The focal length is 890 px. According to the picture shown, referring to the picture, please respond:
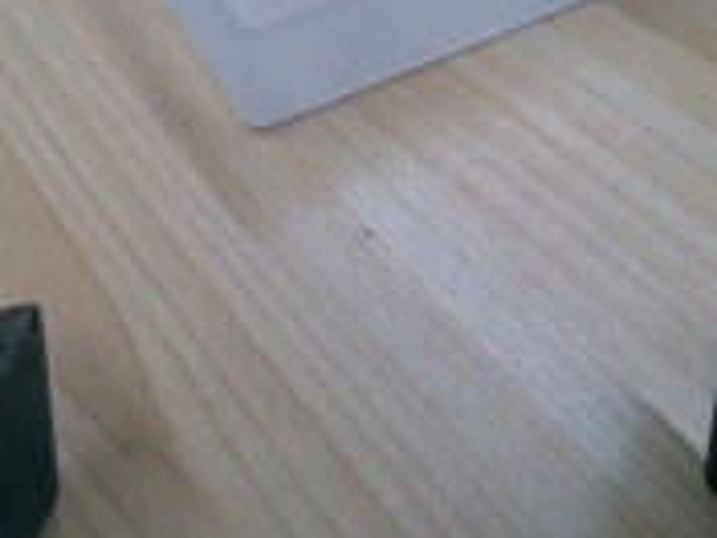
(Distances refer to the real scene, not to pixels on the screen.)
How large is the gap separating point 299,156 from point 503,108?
0.101 feet

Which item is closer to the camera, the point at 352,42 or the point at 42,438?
the point at 42,438

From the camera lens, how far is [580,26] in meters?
0.140

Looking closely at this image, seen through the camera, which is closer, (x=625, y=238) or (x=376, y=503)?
(x=376, y=503)

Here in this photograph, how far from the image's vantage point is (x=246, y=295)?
0.113 metres

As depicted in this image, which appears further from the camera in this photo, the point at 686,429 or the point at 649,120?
the point at 649,120

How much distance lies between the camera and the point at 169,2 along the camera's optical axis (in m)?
0.138

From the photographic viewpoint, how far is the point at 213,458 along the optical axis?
10.2 cm

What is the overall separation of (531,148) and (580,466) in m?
0.046

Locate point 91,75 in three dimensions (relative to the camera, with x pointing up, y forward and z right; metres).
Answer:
(0.029, 0.131, -0.040)

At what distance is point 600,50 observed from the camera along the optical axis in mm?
137

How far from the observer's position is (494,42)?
13.8 centimetres

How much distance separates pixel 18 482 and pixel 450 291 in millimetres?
59

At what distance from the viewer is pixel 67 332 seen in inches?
4.29

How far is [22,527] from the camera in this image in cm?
8.1

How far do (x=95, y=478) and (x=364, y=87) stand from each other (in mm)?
68

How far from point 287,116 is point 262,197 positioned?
0.045 feet

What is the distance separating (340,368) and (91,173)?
0.148ft

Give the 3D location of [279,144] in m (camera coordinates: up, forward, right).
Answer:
(0.018, 0.126, -0.011)

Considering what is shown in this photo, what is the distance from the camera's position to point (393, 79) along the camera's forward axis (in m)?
0.133

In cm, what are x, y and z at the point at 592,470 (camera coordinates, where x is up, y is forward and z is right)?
(-2.3, 10.3, 2.7)
